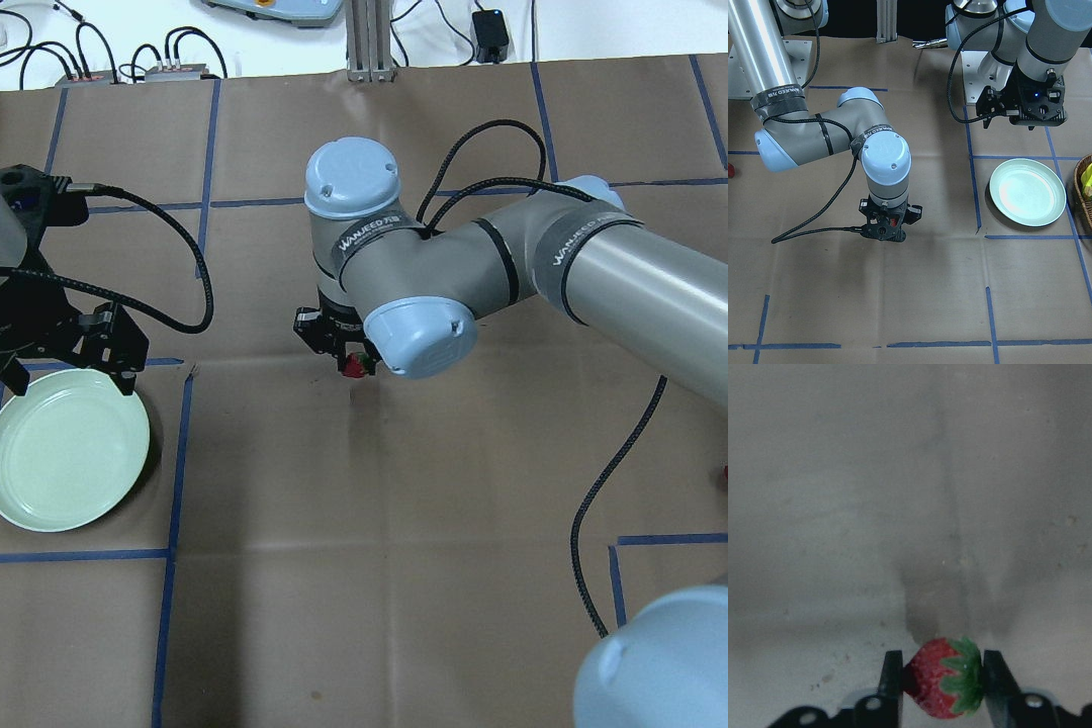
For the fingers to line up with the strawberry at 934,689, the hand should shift 0.2 inches left.
